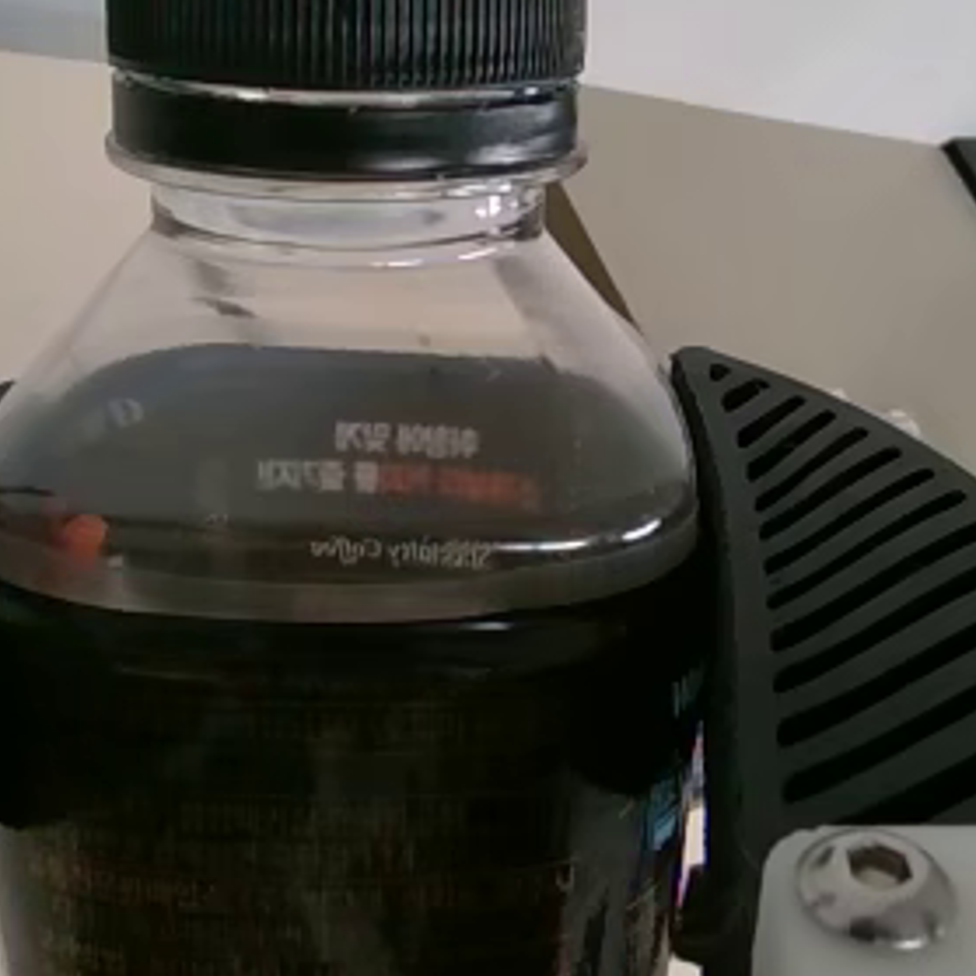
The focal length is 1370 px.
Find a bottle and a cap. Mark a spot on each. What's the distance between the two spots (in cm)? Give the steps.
Bottle: at (323, 645), depth ~ 9.0 cm
Cap: at (376, 50), depth ~ 9.6 cm
Offset in the image plane ~ 4.1 cm
Depth offset = 9.6 - 9.0 = 0.6 cm
Total distance = sqrt(offset in the image plane**2 + depth offset**2) = sqrt(4.1**2 + 0.6**2) = 4.1 cm
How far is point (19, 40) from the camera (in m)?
0.753
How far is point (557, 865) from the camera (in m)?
0.099
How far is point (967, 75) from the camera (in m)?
1.428
